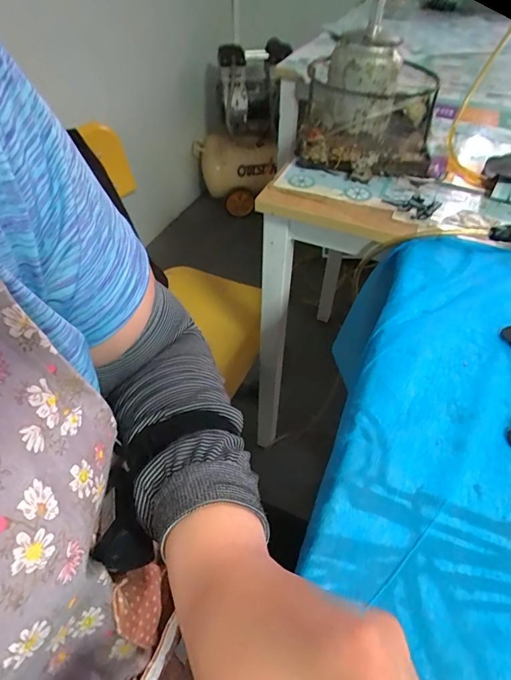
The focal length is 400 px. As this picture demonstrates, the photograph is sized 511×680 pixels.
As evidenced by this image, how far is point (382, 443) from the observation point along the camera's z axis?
315 mm

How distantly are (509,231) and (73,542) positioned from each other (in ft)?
1.83

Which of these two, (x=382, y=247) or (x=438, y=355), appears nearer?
(x=438, y=355)

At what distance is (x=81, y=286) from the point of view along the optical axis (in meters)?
0.22

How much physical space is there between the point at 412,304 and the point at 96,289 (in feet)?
1.05

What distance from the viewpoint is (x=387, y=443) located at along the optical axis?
0.32 meters

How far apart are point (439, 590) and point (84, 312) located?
0.27 m

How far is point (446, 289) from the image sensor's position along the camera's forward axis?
435 millimetres

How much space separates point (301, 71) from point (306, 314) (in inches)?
33.92

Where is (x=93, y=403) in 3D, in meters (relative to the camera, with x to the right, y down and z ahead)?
(-0.088, 0.035, 0.220)

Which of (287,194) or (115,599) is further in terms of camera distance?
(287,194)

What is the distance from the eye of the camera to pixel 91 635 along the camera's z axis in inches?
9.24

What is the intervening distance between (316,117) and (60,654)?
70.9cm

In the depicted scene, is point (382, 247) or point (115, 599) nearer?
point (115, 599)

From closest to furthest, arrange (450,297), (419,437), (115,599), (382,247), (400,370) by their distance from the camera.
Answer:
1. (115,599)
2. (419,437)
3. (400,370)
4. (450,297)
5. (382,247)

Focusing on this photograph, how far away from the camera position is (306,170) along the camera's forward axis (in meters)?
0.64

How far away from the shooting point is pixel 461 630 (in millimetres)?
236

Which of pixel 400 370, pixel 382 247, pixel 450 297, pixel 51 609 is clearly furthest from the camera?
pixel 382 247

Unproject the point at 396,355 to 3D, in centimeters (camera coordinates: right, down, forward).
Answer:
(13.5, 1.5, 38.3)

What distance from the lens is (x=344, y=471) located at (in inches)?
11.80

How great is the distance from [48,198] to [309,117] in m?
0.56

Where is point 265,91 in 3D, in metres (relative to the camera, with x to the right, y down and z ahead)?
(0.038, -0.975, 1.578)

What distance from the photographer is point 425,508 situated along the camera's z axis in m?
0.29
